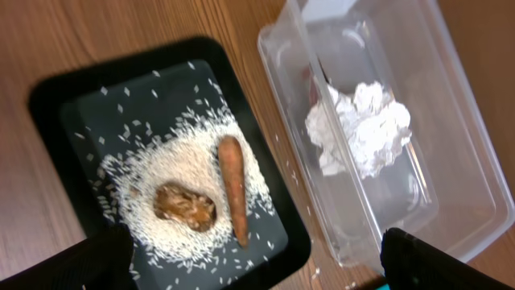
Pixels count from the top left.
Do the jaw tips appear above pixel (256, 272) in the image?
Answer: yes
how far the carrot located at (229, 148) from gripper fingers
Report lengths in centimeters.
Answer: 19.0 centimeters
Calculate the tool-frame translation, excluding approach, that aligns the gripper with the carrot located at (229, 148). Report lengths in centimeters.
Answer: left 3.0 centimeters, then down 5.4 centimeters
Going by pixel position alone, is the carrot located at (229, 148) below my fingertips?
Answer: no
